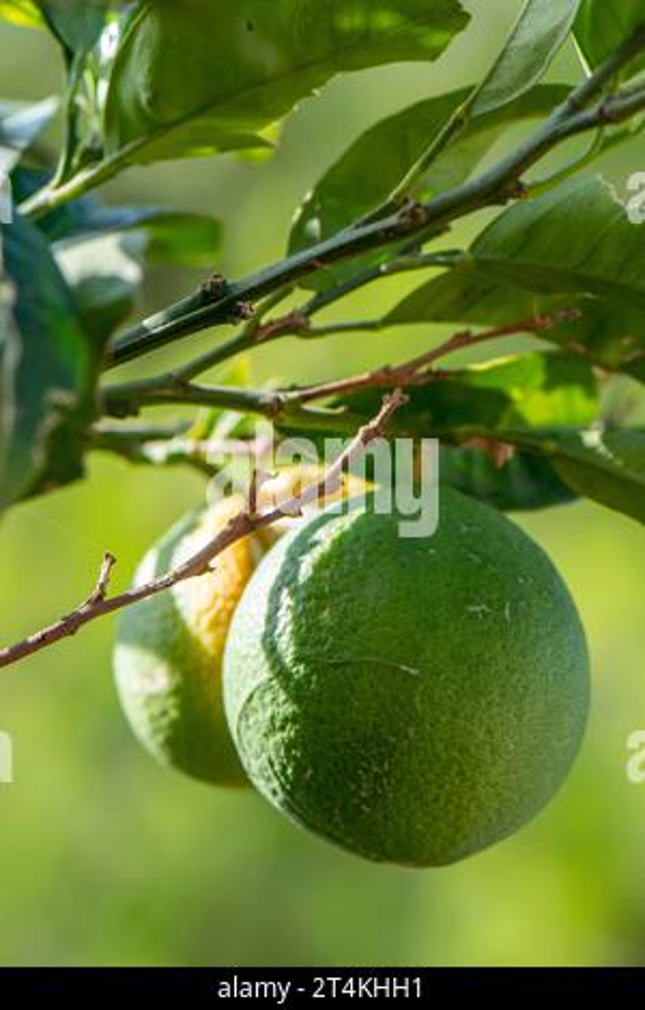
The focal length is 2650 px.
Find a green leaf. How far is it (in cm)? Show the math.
Pixel: (403, 155)
Opposite edges: (291, 233), (557, 84)
Span in the image = sqrt((557 - 291)^2 + (233 - 84)^2) = 305 px
True span ≈ 6.9 cm
Depth = focal length * true span / span in the image = 2650 * 6.9 / 305 = 60.0 cm
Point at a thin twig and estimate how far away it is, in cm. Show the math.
Pixel: (319, 392)
Opposite edges: (112, 413), (577, 314)
Span in the image = sqrt((577 - 112)^2 + (413 - 314)^2) = 475 px
True span ≈ 9.9 cm
Depth = focal length * true span / span in the image = 2650 * 9.9 / 475 = 55.2 cm
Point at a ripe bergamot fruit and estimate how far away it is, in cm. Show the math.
Pixel: (409, 680)
Opposite edges: (228, 645), (585, 714)
Span in the image = sqrt((585 - 228)^2 + (714 - 645)^2) = 364 px
True span ≈ 7.3 cm
Depth = focal length * true span / span in the image = 2650 * 7.3 / 364 = 53.1 cm
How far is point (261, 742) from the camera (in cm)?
53.7
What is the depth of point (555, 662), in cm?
53.9
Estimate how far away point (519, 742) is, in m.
0.53
